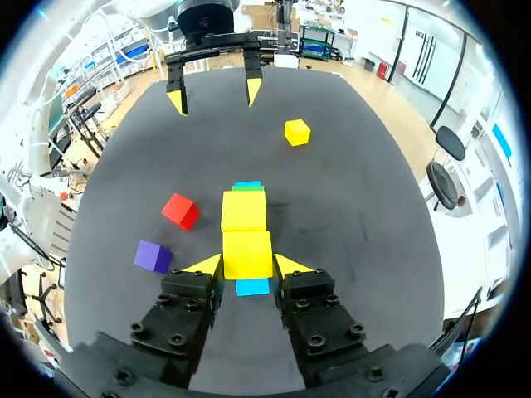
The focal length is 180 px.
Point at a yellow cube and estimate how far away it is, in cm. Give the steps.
Position in the image: (248, 253)
Edge pixels: (223, 256), (271, 254)
Apparent size = √((271 − 223)² + (256 − 254)²) = 48 px
Actual size ≈ 2.9 cm
Distance from the camera = focal length × actual size / apparent size = 180 × 2.9 / 48 = 10.9 cm
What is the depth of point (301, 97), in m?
0.358
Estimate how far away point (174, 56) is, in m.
0.170
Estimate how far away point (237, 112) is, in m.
0.323
